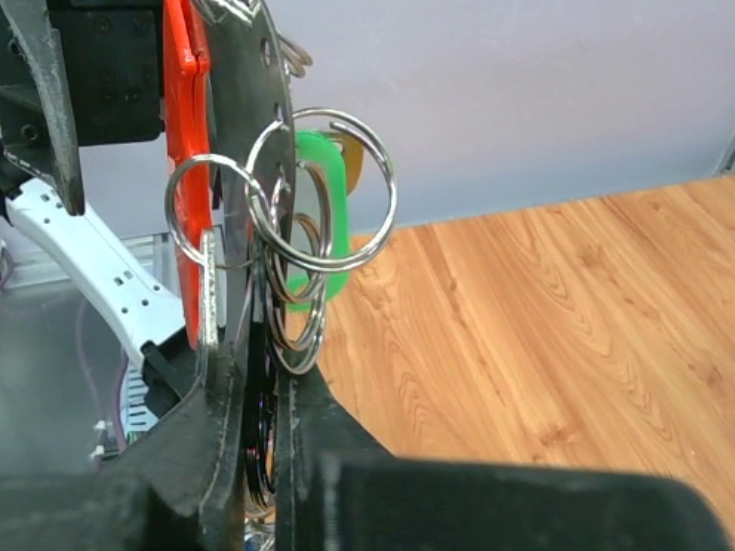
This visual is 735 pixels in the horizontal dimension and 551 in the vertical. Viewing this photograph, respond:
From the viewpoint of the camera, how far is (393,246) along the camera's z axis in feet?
2.674

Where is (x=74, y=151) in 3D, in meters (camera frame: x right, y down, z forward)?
(-0.084, -0.036, 0.172)

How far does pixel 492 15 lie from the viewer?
0.729 metres

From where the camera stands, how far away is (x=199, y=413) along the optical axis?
95 millimetres

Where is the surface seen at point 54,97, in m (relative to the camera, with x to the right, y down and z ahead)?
(-0.091, -0.052, 0.173)

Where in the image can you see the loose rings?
(291, 211)

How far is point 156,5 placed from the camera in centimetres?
22.4

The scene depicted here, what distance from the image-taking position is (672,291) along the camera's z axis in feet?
2.542

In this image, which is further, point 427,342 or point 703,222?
point 703,222

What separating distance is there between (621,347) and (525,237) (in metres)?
0.183

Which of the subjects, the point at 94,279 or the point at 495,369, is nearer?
the point at 94,279

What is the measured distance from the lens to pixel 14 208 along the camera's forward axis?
511 mm

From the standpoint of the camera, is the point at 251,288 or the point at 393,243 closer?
the point at 251,288

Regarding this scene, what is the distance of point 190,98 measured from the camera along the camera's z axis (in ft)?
0.442

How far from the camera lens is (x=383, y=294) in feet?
2.492

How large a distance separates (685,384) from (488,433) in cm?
20.7

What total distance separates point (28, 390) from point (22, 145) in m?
0.516

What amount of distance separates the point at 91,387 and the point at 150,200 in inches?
9.97
